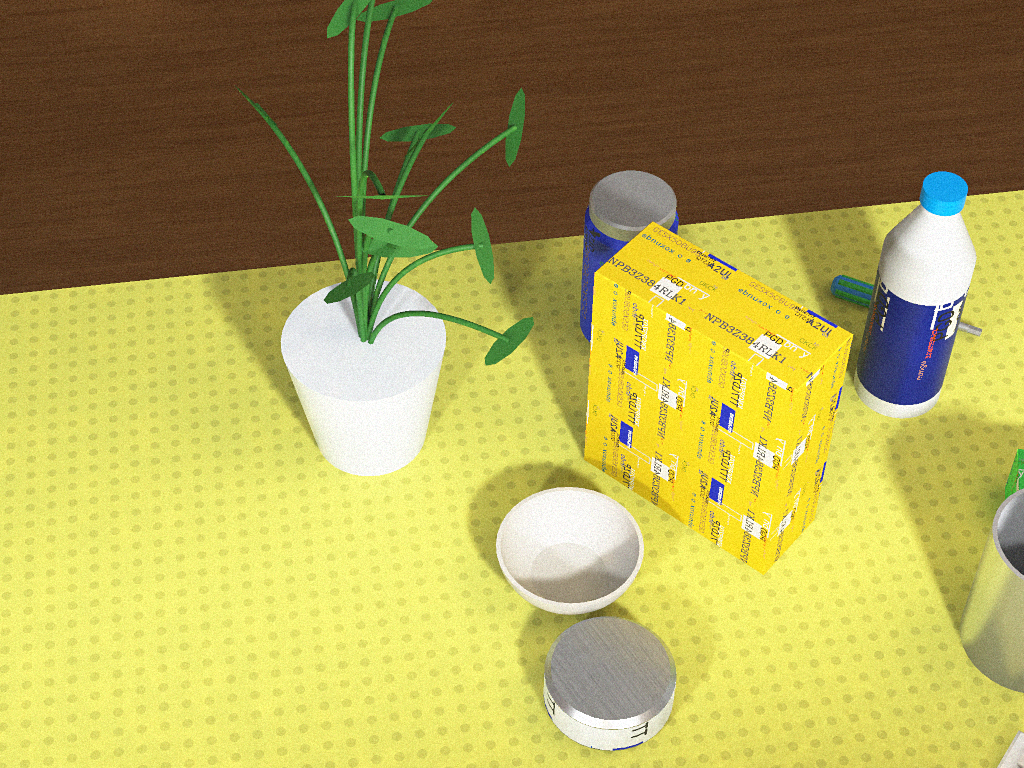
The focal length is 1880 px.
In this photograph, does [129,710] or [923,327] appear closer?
[129,710]

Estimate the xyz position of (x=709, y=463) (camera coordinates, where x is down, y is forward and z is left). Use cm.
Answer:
(5.3, 126.1, -13.2)

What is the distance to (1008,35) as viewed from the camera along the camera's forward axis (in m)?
3.036

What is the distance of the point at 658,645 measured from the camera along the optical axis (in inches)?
48.01

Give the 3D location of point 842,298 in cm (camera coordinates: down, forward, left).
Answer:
(-6.7, 146.7, -25.8)

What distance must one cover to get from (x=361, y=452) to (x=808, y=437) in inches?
12.46

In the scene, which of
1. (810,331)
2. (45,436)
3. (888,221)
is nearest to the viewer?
(810,331)

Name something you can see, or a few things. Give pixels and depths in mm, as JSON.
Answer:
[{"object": "can", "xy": [609, 683], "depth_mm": 1200}, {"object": "box", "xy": [711, 394], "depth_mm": 1212}]

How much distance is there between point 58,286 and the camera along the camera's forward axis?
265.6 centimetres

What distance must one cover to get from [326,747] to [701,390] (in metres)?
0.333

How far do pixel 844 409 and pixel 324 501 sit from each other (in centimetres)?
39.0

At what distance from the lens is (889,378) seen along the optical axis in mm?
1365

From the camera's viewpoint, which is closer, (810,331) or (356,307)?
(810,331)

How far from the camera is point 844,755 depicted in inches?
47.52

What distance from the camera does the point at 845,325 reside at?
145.3 cm

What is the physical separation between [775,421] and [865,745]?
0.721 ft

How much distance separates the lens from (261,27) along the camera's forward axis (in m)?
3.038

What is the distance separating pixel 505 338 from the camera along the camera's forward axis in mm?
1208
